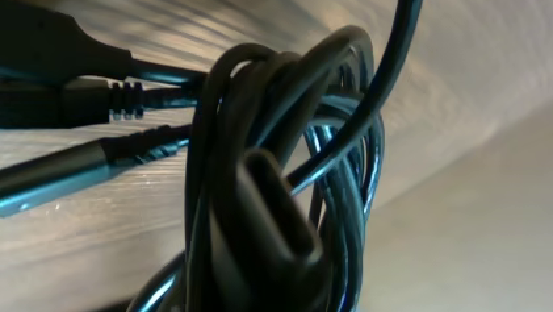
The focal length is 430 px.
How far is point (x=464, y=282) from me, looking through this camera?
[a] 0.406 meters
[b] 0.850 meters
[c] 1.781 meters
b
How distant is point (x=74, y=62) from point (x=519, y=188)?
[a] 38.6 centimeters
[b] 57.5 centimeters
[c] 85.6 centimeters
c
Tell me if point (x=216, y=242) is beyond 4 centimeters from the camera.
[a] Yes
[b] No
a
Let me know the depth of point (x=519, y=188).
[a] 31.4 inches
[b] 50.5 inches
a
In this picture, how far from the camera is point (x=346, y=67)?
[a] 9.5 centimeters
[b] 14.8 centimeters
a
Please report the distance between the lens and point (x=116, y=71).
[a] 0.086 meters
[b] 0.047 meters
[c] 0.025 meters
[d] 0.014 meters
a
